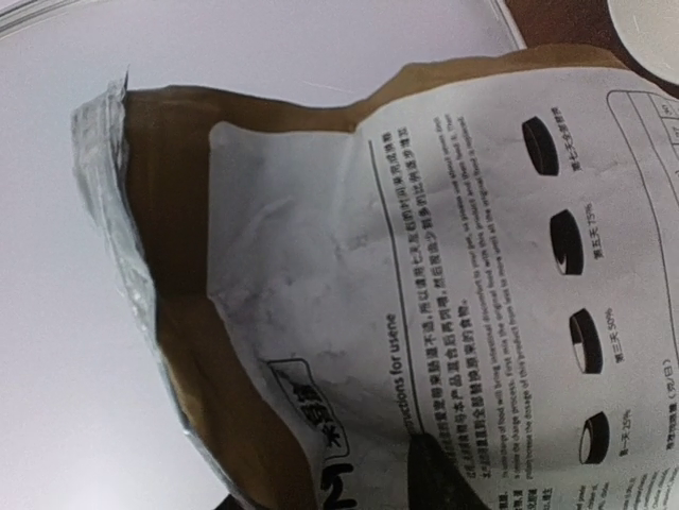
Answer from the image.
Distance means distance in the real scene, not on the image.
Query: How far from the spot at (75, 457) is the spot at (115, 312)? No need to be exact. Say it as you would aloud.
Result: sixteen centimetres
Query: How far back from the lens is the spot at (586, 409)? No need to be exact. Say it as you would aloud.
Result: eight centimetres
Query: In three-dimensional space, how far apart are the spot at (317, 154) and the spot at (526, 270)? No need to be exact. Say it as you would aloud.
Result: seven centimetres
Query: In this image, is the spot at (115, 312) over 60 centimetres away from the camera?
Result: no
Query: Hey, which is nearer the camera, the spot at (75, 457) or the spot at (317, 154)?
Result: the spot at (317, 154)
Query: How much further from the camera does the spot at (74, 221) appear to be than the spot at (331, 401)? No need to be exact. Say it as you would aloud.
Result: seventeen centimetres
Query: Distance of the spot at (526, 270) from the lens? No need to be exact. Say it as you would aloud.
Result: nine centimetres
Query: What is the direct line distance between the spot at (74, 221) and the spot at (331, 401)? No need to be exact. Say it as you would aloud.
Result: thirty-two centimetres
